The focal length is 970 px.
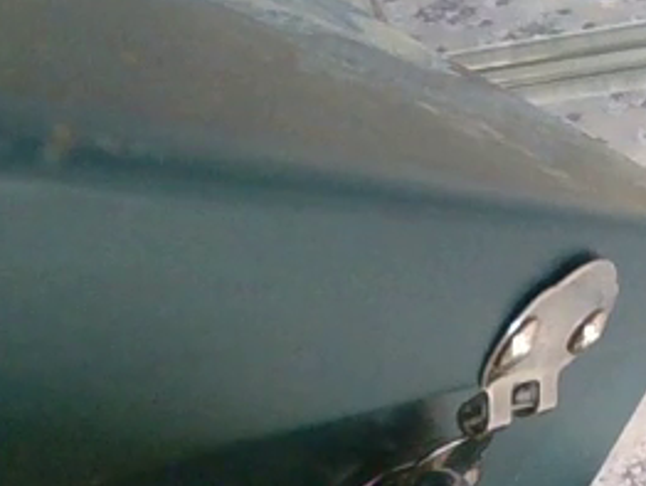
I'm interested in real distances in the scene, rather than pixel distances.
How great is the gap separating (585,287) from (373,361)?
0.030 m

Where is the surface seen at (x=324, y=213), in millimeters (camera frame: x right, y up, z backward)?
(0, 2, -60)

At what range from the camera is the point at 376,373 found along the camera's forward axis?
0.075 m

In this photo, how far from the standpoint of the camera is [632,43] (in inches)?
32.43

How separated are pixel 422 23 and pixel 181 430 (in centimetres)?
78.7

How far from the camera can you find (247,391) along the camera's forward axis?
0.065 metres

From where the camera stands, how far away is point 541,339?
93mm

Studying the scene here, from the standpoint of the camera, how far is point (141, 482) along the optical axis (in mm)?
62

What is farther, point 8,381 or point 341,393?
point 341,393

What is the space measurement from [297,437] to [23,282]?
0.030 metres

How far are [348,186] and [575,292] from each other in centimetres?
3.9

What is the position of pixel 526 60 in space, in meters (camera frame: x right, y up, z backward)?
(0.179, 0.159, -0.853)

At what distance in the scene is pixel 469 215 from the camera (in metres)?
0.072

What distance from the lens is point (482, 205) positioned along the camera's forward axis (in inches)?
2.89

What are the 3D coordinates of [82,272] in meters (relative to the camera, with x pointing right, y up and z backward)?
(-0.012, -0.002, -0.050)

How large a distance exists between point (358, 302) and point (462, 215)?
0.034ft

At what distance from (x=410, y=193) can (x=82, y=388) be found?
0.026 meters

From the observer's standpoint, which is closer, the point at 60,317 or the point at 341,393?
the point at 60,317

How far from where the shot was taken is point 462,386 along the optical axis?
8.7 centimetres

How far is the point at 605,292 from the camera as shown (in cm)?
9.9
